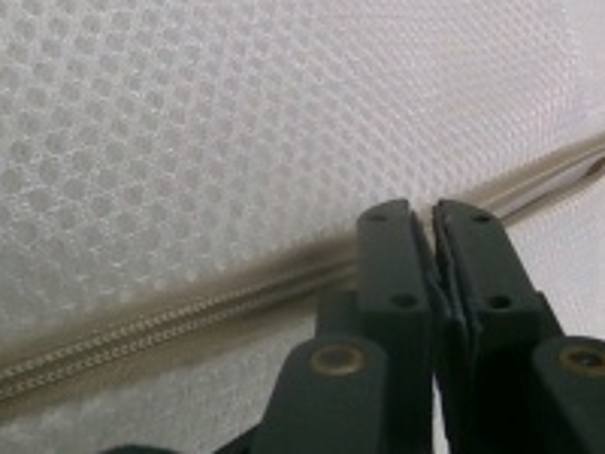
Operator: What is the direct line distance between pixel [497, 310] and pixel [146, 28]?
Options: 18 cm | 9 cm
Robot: 9 cm
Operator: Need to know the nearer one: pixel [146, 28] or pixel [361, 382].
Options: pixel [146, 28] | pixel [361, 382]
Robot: pixel [361, 382]
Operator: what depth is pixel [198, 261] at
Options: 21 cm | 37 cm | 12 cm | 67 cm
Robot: 12 cm
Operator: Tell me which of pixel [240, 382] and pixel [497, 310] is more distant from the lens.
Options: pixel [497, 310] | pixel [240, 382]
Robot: pixel [240, 382]
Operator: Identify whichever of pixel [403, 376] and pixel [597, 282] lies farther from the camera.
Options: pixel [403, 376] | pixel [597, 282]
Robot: pixel [597, 282]
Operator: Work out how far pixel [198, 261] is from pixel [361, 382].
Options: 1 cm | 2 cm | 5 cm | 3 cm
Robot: 5 cm
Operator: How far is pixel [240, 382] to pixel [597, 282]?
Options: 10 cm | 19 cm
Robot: 19 cm
